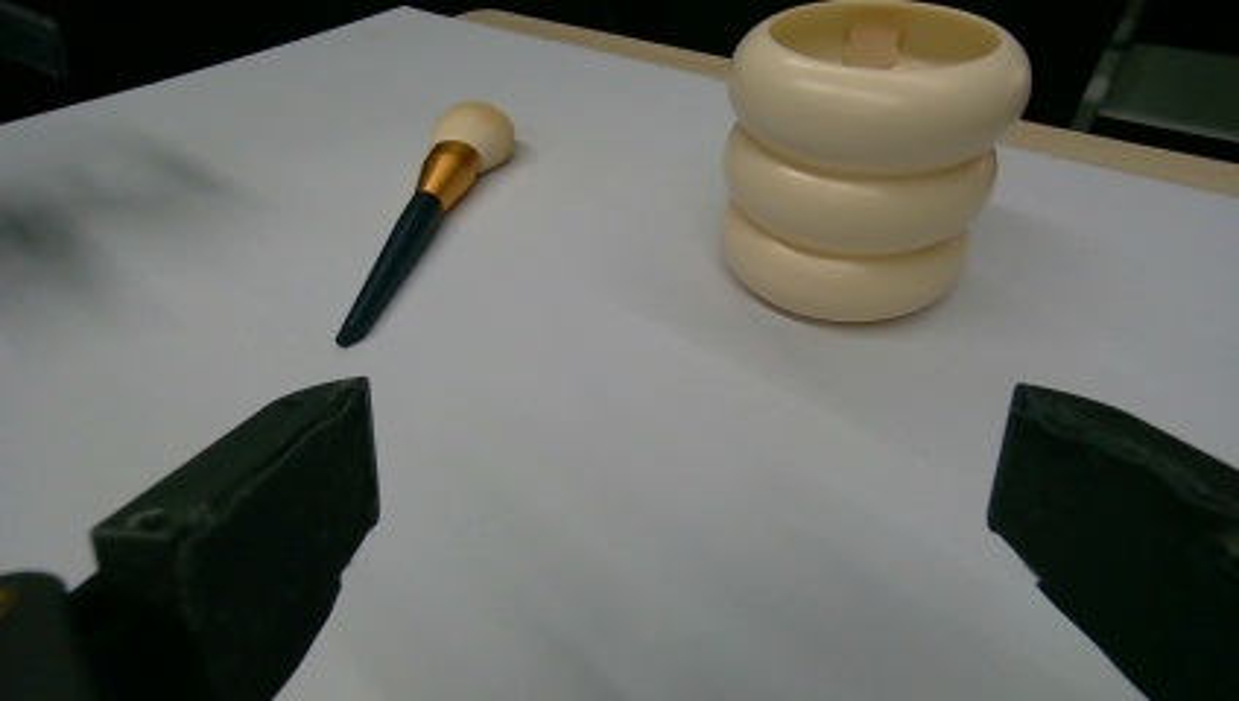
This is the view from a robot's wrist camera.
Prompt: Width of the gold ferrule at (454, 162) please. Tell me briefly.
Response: Roughly 1.1 inches.

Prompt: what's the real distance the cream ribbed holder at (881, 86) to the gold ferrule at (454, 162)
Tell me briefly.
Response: Approximately 8.7 inches.

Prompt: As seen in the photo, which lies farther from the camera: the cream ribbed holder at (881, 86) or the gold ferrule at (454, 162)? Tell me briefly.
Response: I think the gold ferrule.

